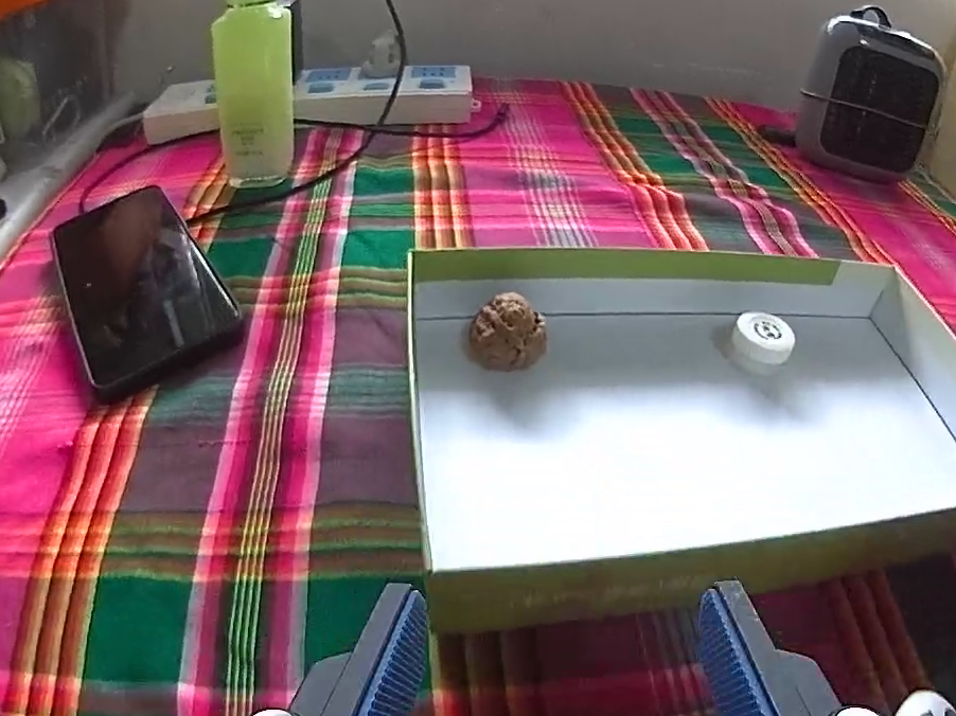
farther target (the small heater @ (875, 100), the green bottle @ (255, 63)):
the small heater
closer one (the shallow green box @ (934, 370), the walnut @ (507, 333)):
the walnut
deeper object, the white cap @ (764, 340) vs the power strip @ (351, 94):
the power strip
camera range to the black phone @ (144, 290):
25.2 centimetres
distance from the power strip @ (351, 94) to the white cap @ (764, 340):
34.0 centimetres
